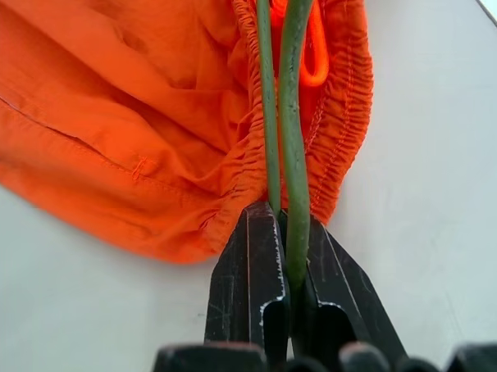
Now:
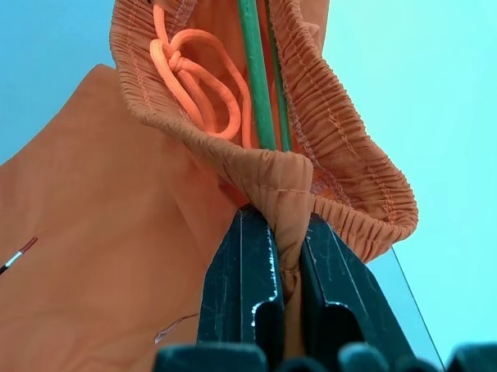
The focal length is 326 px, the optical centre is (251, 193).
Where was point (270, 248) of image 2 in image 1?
on the gripper
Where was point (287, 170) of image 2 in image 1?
moved
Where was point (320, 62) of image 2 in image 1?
moved
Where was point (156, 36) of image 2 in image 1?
out of view
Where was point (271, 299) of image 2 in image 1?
on the gripper
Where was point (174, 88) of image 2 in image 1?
out of view
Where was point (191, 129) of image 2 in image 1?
moved
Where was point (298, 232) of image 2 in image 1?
moved
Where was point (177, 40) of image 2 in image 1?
out of view
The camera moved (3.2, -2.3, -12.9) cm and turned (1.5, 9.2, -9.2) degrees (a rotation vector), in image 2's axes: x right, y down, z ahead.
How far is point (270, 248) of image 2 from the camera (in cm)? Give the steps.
In image 1: it moves with the camera, so can't triangulate
Estimated depth ≈ 6.6 cm
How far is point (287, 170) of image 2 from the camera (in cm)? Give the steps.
In image 1: it moved, so can't triangulate
Estimated depth ≈ 7.1 cm
